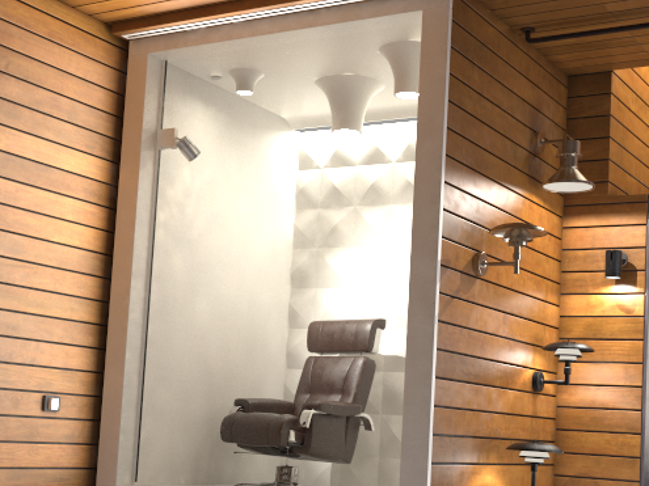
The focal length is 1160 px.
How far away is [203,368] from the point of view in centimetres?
701

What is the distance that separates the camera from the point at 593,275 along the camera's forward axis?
6.91 meters

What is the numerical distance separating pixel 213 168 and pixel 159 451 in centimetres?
177

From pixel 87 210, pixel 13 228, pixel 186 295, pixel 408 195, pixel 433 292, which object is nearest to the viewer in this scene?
pixel 433 292

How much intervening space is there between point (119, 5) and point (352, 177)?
2130 millimetres

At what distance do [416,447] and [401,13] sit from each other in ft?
7.01

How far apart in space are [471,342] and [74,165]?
2357 millimetres

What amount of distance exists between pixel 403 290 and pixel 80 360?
2.20 meters

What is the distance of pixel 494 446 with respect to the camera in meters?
6.06

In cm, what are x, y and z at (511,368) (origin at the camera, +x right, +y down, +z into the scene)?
(101, 68, 629)

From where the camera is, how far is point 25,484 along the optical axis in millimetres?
5926

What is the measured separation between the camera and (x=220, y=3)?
623cm

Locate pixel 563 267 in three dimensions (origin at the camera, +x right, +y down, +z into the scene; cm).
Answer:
(142, 15, 701)

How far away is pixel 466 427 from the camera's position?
5748mm

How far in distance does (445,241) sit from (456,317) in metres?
0.39

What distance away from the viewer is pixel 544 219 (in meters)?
6.79

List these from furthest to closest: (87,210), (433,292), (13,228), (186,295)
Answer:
(186,295)
(87,210)
(13,228)
(433,292)

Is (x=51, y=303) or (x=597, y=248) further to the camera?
(x=597, y=248)

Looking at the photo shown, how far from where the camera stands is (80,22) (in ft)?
21.1

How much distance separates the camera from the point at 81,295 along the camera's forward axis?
6.36 meters

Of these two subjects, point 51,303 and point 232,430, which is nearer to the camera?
point 51,303

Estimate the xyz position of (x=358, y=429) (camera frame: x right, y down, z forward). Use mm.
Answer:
(202, 1107, 6869)
